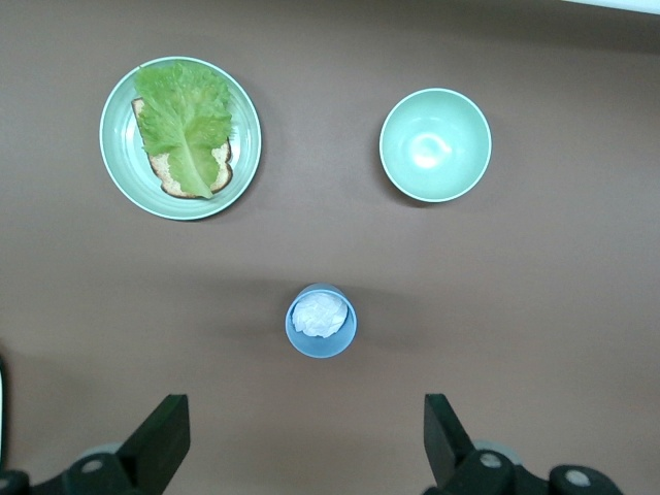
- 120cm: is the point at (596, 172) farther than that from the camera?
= no
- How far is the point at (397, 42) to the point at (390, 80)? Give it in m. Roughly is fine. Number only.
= 0.05
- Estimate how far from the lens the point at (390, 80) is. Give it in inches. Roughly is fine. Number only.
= 20
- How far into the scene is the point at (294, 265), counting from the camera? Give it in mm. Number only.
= 541
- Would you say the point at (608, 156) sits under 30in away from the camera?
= yes
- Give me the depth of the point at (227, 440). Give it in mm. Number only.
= 564
